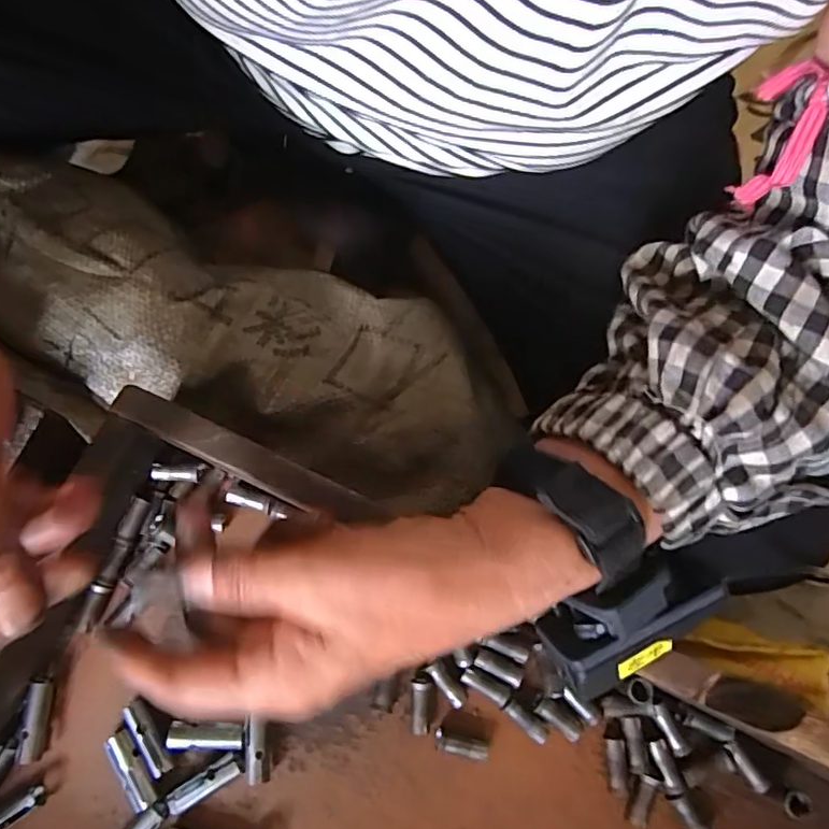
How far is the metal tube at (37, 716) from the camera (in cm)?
30.4
